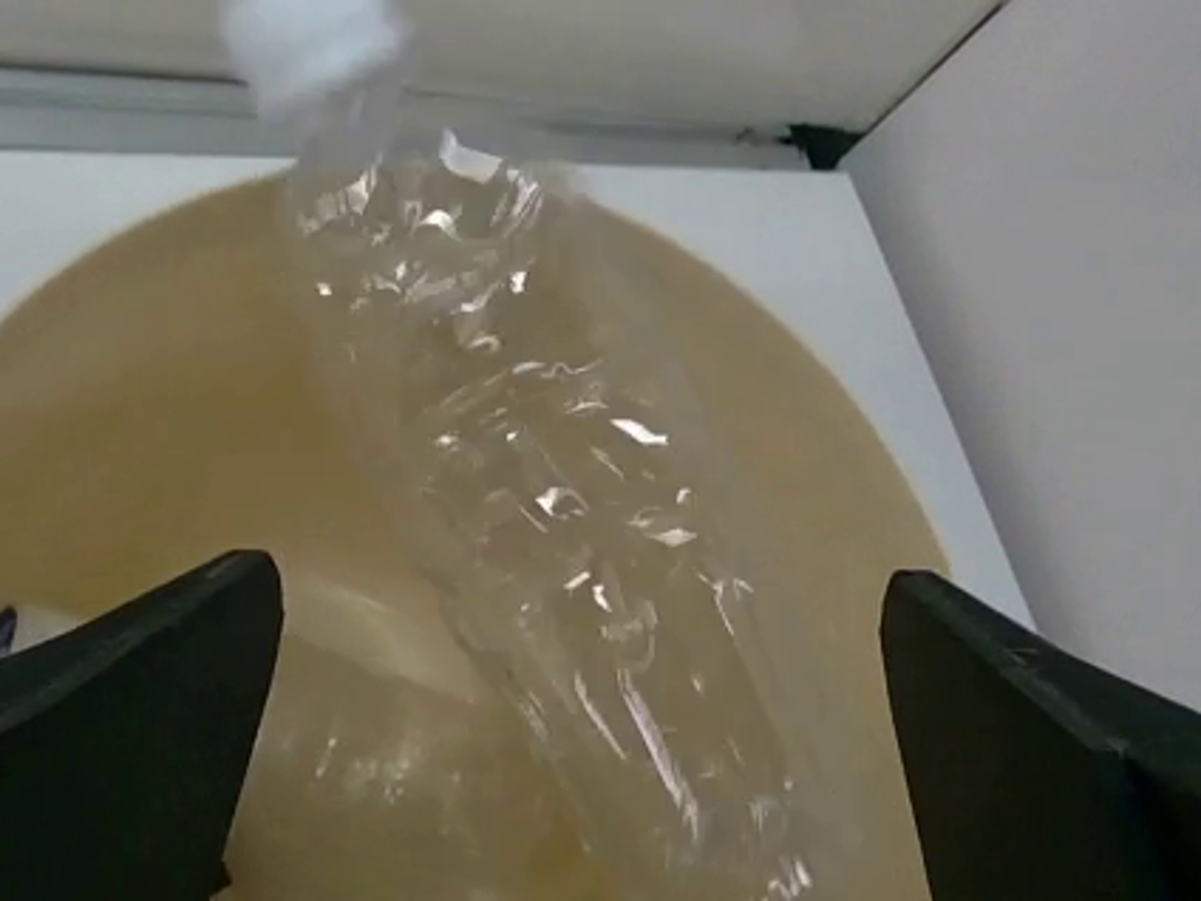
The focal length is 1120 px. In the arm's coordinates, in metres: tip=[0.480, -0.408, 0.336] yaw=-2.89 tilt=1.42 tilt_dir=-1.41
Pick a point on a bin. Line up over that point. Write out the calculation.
Bin: pixel (58, 423)
Where the gripper would land: (191, 872)
Error right in the image: about -0.069 m
Error up in the image: about 0.061 m
Image right, in the arm's axes = (cos(yaw), sin(yaw)) = (cos(-2.89), sin(-2.89)) = (-0.969, -0.249)
Image up, in the arm's axes = (-sin(yaw), cos(yaw)) = (0.249, -0.969)
Move = error right * image right + error up * image up = -0.069 * (-0.969, -0.249) + 0.061 * (0.249, -0.969) = (0.082, -0.042) m
Target = tip + move = (0.480, -0.408) + (0.082, -0.042) = (0.562, -0.450) m
Length of the move = sqrt(0.082^2 + (-0.042)^2) = 0.092 m
Lined up before the move (within 0.02 m)? 0.092 >= 0.02, so no
